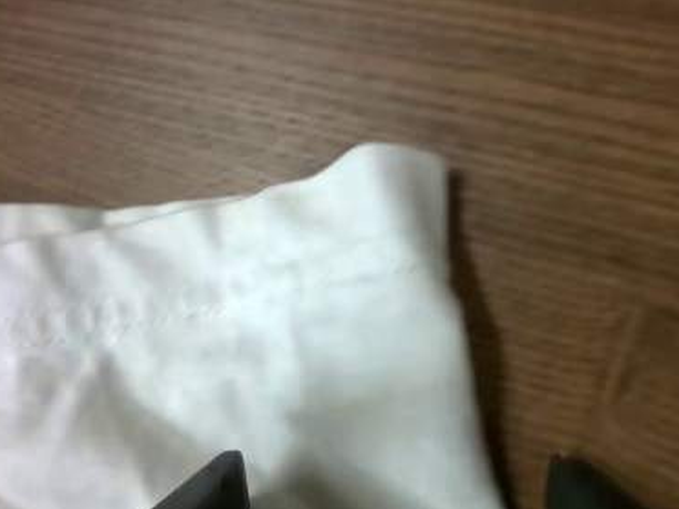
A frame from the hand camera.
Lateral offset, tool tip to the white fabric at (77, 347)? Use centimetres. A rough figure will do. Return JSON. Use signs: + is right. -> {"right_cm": -7}
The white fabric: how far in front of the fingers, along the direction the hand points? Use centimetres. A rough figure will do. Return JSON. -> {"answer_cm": 3}
